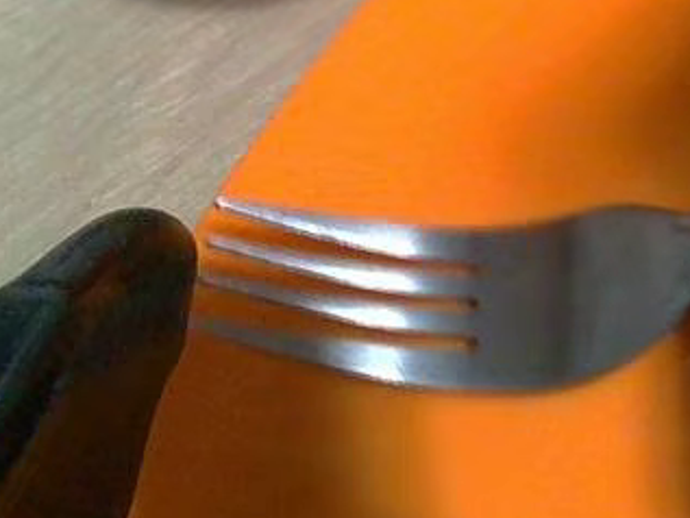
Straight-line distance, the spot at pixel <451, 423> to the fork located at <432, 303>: 1.5cm.
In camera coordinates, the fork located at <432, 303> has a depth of 11.0cm.
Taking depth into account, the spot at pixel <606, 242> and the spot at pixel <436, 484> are 3.5cm apart.
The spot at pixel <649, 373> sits 9.8cm from the camera.
